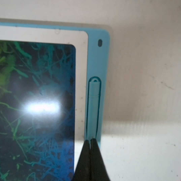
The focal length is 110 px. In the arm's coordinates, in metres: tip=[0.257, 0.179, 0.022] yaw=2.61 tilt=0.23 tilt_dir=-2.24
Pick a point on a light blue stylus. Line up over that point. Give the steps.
Light blue stylus: at (93, 105)
Spot straight below the gripper: (87, 137)
Gap right in the picture ≈ 0.005 m
Gap up in the picture ≈ 0.031 m
Picture right, in the arm's axes = (cos(yaw), sin(yaw)) = (cos(2.61), sin(2.61)) = (-0.862, 0.507)
Picture up, in the arm's axes = (-sin(yaw), cos(yaw)) = (-0.507, -0.862)
Move = gap right × picture right + gap up × picture up = 0.005 × (-0.862, 0.507) + 0.031 × (-0.507, -0.862) = (-0.020, -0.024) m
Target = tip + move = (0.257, 0.179) + (-0.020, -0.024) = (0.237, 0.155) m
Length of the move = √((-0.020)² + (-0.024)²) = 0.031 m
Already lined up (within 0.02 m)? 0.031 ≥ 0.02, so no
